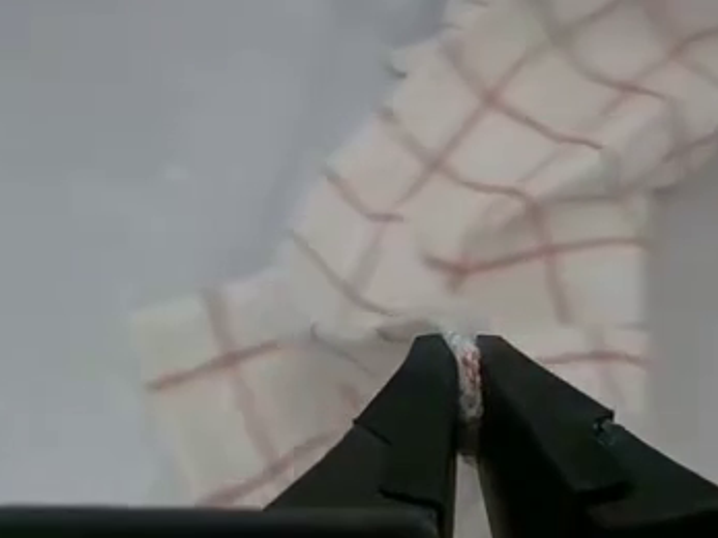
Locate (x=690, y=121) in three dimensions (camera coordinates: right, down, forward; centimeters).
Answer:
(21.5, -9.6, 42.1)

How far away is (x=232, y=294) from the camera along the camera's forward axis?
14.97 inches

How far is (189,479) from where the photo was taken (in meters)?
0.34

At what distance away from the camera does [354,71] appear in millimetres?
466

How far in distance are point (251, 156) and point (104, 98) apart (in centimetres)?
10.3

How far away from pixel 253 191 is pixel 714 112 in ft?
1.00

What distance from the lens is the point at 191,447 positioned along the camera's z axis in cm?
34.4

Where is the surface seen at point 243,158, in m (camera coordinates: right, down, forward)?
(-0.072, -0.069, 0.426)

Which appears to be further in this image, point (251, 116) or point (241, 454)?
point (251, 116)

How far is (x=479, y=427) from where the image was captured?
0.10 meters

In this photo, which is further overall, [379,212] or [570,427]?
[379,212]

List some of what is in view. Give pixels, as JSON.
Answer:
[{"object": "towel", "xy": [460, 334]}]

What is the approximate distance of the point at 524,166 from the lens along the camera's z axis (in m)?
0.40

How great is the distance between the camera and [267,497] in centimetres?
32.8

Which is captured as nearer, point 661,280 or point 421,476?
point 421,476

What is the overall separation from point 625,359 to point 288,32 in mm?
316

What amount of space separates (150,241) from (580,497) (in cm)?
36.5

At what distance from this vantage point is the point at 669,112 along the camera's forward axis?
0.41 meters
